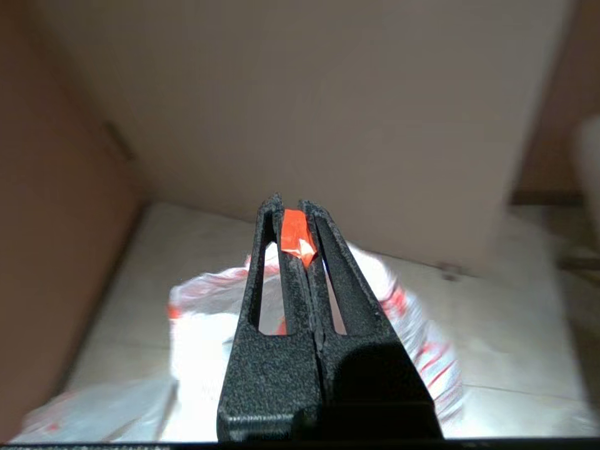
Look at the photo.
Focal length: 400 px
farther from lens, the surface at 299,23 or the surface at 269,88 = the surface at 269,88
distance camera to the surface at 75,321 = 40.8 inches
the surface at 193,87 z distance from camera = 33.4 inches
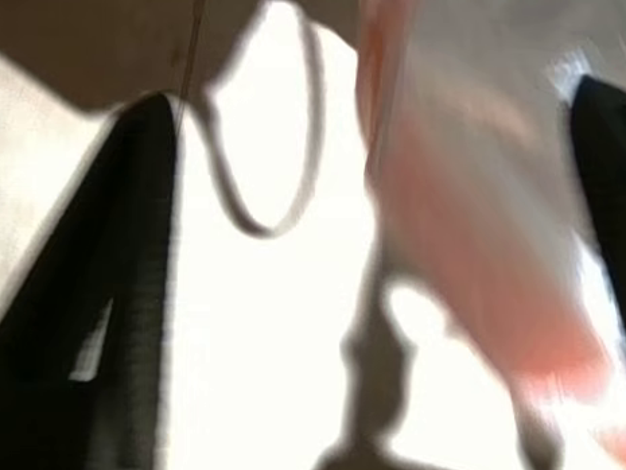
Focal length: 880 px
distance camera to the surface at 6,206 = 17.5 inches
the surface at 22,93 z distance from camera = 16.6 inches
